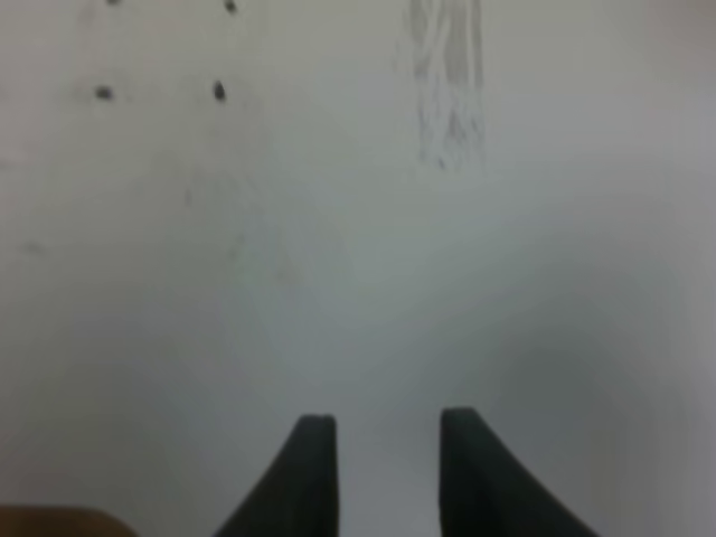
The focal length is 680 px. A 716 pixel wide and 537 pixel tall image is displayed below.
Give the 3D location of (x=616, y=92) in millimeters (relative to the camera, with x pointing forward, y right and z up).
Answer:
(415, 155, 107)

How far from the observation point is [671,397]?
1.147 feet

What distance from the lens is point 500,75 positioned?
0.420 metres

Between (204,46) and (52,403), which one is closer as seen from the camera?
(52,403)

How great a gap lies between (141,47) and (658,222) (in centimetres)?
32.5

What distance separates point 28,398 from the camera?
35.0 centimetres

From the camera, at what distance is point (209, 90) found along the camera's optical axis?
1.367ft

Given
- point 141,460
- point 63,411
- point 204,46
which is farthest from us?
point 204,46

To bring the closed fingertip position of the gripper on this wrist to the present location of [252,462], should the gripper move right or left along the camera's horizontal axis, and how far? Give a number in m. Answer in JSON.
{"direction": "left", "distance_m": 0.056}

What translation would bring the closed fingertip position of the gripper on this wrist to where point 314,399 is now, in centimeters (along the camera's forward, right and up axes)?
(22.9, -2.6, -3.7)

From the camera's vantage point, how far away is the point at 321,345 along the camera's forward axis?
0.360 metres

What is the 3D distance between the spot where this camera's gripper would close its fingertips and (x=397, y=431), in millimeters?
230

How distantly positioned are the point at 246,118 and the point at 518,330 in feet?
0.661

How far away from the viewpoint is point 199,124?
408 millimetres

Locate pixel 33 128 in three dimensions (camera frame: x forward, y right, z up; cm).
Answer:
(40.6, -19.3, 8.4)

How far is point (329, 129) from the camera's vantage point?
40.7 centimetres

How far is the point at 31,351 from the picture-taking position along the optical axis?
1.176ft

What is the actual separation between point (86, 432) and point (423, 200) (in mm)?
216

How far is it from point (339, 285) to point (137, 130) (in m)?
0.155

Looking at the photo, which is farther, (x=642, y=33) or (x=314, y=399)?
(x=642, y=33)

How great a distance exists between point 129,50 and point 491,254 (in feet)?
0.838

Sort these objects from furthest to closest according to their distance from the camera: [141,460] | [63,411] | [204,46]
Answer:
[204,46] → [63,411] → [141,460]

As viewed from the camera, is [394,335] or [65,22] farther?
[65,22]

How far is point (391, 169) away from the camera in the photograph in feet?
1.304

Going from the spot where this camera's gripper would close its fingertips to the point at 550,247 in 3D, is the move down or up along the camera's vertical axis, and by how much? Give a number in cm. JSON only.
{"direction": "up", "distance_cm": 4.2}

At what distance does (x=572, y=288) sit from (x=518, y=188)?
6.5 centimetres

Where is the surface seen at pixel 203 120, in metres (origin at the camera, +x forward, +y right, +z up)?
(0.409, -0.094, 0.089)
